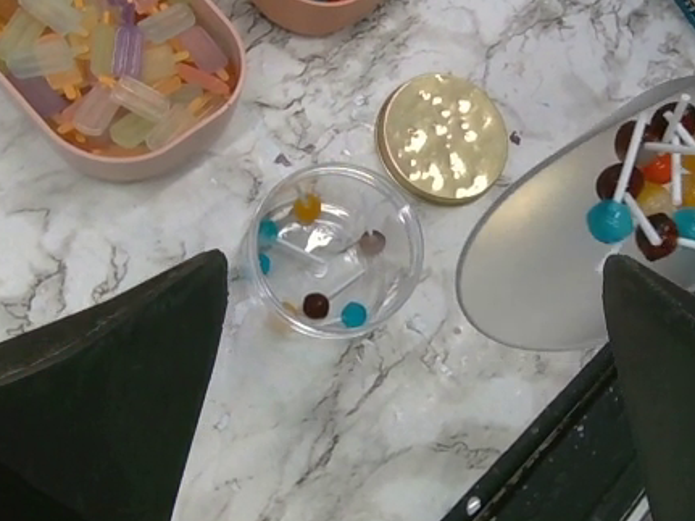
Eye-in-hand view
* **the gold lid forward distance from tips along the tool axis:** 0.19 m
